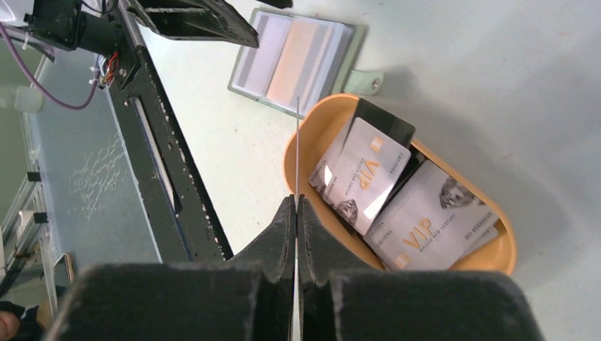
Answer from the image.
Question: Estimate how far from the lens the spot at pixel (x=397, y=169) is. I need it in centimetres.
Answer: about 23.4 cm

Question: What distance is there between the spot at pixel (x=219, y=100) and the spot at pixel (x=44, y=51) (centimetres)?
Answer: about 72.1 cm

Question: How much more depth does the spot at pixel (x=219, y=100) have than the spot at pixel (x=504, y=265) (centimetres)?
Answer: about 21.8 cm

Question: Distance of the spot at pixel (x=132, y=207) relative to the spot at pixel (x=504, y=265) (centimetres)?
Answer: about 51.7 cm

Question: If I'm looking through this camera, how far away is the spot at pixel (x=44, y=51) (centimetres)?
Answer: about 80.9 cm

